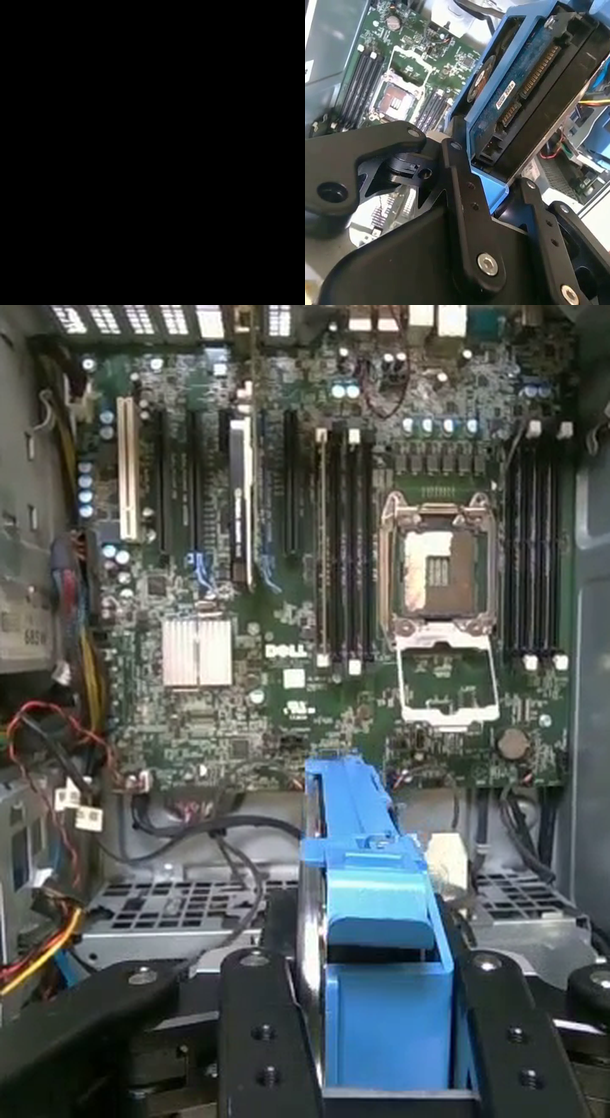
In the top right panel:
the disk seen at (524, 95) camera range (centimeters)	11.1
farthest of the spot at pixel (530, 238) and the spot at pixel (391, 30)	spot at pixel (391, 30)
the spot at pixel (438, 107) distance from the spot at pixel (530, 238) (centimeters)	36.7
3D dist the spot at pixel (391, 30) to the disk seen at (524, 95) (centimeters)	34.2
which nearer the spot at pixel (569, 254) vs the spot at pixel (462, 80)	spot at pixel (569, 254)
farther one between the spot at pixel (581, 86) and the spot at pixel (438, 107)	spot at pixel (438, 107)
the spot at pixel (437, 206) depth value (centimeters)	8.6
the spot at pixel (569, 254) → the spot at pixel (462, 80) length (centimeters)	35.1
